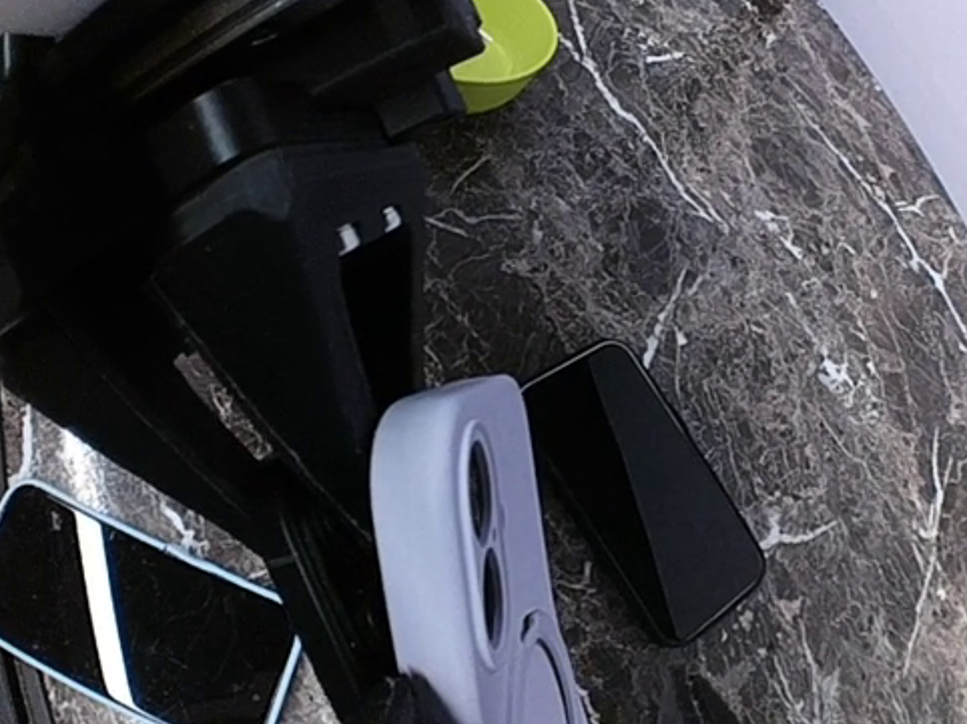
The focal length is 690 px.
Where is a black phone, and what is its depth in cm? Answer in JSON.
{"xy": [622, 460], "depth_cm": 33.0}
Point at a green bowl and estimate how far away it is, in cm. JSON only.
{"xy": [520, 29], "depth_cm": 39.6}
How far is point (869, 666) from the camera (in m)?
0.335
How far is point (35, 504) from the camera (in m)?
0.241
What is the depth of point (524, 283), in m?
0.366
